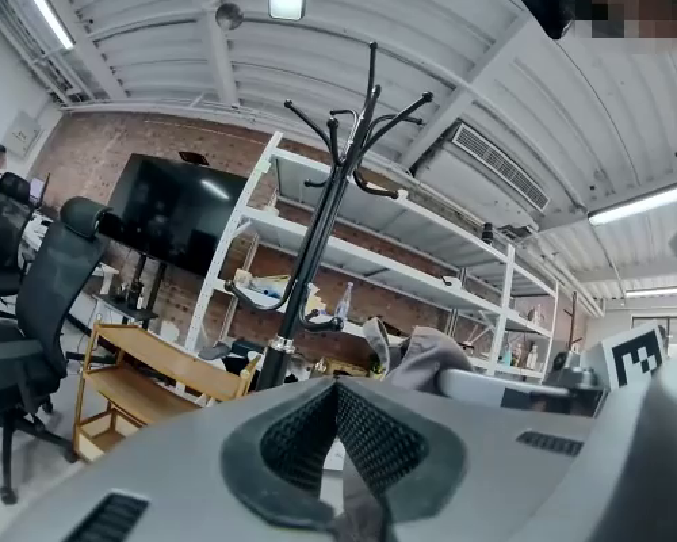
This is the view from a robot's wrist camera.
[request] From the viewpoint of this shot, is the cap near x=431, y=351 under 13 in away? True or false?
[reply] True
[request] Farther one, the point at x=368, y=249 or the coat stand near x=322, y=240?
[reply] The point at x=368, y=249
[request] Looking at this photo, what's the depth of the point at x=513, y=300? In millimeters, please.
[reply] 2080 mm
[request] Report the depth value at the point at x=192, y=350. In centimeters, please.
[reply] 86.7 cm
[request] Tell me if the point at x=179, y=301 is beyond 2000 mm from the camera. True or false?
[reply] False
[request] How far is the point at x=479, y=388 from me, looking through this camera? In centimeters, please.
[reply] 12.3 cm
